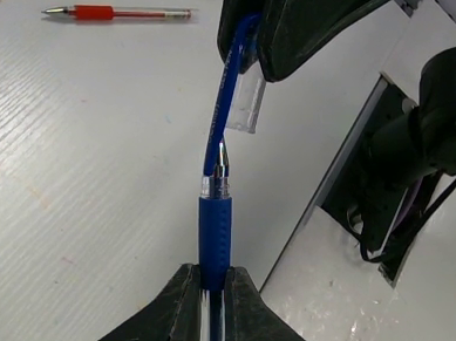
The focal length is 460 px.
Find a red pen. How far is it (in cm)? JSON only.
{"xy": [76, 12], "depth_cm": 34.9}
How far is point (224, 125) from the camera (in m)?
0.137
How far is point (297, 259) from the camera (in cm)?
39.3
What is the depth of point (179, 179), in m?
0.359
